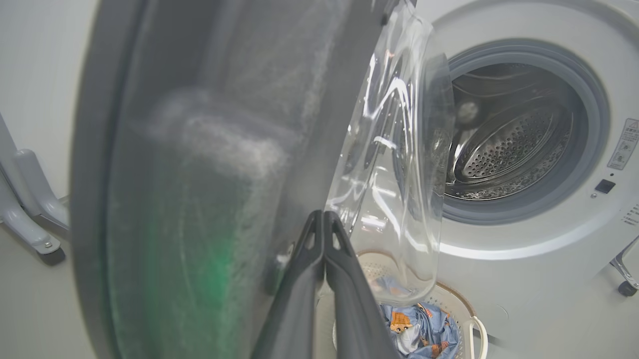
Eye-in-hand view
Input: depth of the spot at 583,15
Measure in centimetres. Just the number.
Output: 28.0
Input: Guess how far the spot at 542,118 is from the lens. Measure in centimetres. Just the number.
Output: 36.7
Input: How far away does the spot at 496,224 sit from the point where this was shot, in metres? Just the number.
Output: 0.454
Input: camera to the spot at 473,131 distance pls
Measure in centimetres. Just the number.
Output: 42.6
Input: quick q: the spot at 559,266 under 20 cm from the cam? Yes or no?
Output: No
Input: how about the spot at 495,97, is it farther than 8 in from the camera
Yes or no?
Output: Yes
